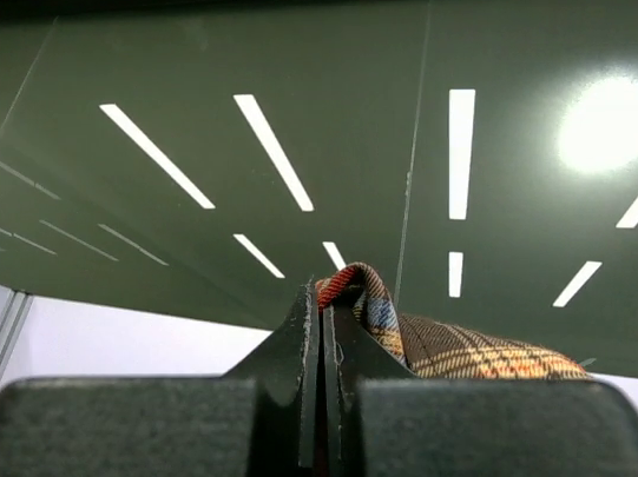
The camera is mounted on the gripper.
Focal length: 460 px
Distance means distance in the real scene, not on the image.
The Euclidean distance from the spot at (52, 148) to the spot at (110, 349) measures 0.589 m.
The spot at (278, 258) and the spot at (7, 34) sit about 1.139 m from each other.
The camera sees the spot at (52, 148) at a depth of 1.162 m.
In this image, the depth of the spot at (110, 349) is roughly 0.878 m.
